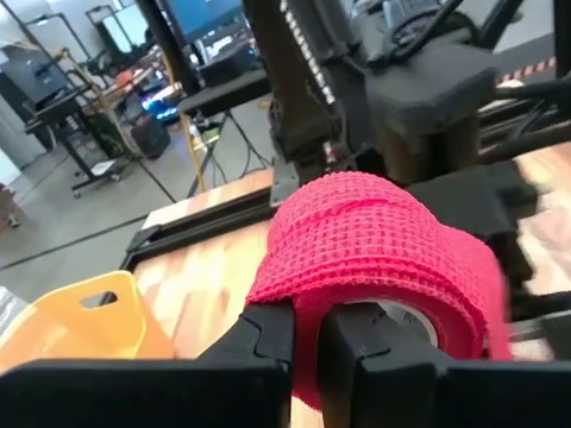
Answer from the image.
Find the distance between the spot at 358,253 and the camera. In m, please. Use a full sentence.
The estimated depth of the spot at 358,253 from the camera is 0.08 m.
Find the distance between the spot at 96,243 and the camera. In m, please. Use a full sentence.
The estimated depth of the spot at 96,243 from the camera is 3.06 m.
Find the distance between the spot at 317,119 and the camera. In m, please. Use a full sentence.
The estimated depth of the spot at 317,119 from the camera is 0.54 m.
Find the distance between the spot at 111,208 and the camera. In m, please. Use a full sentence.
The estimated depth of the spot at 111,208 from the camera is 3.55 m.
Find the distance between the spot at 75,279 and the camera. In m, please. Use a full sentence.
The estimated depth of the spot at 75,279 from the camera is 2.69 m.
Find the distance between the spot at 0,233 and the camera. In m, please. Use a full sentence.
The estimated depth of the spot at 0,233 from the camera is 4.35 m.
